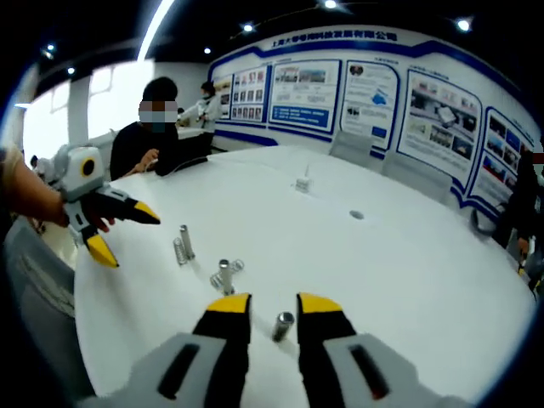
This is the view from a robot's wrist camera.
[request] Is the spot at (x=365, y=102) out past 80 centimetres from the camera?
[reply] Yep
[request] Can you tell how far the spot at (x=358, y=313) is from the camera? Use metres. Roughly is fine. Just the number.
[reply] 0.19
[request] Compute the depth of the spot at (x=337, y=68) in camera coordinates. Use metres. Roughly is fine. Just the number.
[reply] 1.65
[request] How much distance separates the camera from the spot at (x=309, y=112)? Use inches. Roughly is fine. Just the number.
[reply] 87
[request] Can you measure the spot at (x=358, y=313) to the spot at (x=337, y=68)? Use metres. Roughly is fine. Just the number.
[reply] 2.52
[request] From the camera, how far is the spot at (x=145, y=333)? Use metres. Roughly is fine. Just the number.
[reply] 0.13
